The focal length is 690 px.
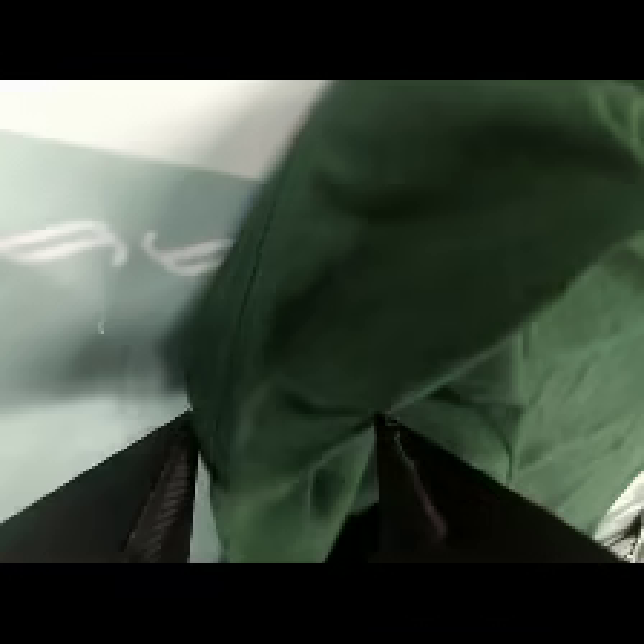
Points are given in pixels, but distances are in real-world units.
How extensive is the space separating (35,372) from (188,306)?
0.115 ft

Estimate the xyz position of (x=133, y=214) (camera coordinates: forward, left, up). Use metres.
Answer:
(0.135, 0.032, 0.023)

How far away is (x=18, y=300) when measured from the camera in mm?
131

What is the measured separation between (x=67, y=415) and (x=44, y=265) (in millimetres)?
39

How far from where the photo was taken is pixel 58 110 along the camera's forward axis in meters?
0.116

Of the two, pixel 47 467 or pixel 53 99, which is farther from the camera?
pixel 47 467

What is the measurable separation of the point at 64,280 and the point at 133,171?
0.99 inches

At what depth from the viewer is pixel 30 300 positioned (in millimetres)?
133

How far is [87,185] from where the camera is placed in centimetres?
12.6

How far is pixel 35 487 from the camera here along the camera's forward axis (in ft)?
0.528

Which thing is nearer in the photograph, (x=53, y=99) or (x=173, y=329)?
(x=53, y=99)

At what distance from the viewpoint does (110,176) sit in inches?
5.03

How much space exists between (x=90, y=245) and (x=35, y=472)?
59 millimetres

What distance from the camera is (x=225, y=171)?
14.2cm

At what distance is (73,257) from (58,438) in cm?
4.7

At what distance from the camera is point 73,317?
0.140 meters

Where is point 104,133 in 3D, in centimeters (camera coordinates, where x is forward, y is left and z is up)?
(12.3, 3.5, 3.6)

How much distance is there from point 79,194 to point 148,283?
2.6cm

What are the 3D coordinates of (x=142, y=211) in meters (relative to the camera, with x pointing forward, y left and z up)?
(0.136, 0.031, 0.024)

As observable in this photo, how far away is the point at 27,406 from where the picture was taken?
5.76 inches
